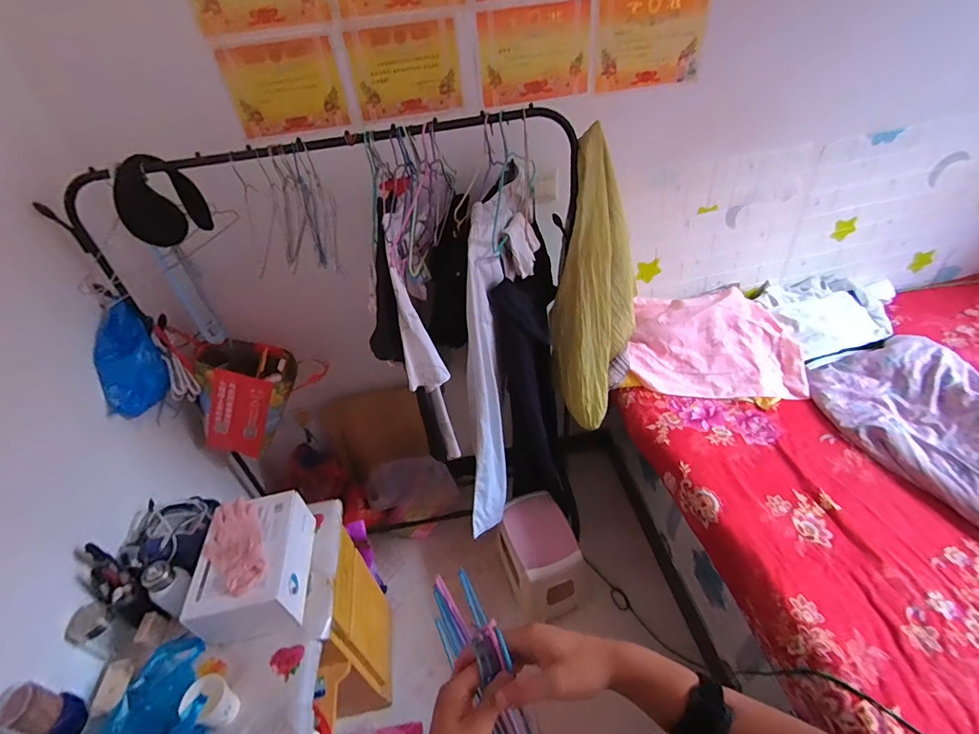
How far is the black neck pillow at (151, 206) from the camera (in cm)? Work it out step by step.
Edge pixels: (114, 205), (208, 205)
Physical size ≈ 19.7 cm
Size in pixels = 208 - 114 = 94 px
Focal length ≈ 450 px
Depth = focal length × physical size / size in pixels = 450 × 19.7 / 94 = 94.3 cm
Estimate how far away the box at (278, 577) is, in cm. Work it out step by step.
Edge pixels: (247, 500), (247, 640)
Physical size ≈ 30.0 cm
Size in pixels = 640 - 500 = 140 px
Depth = focal length × physical size / size in pixels = 450 × 30.0 / 140 = 96.4 cm
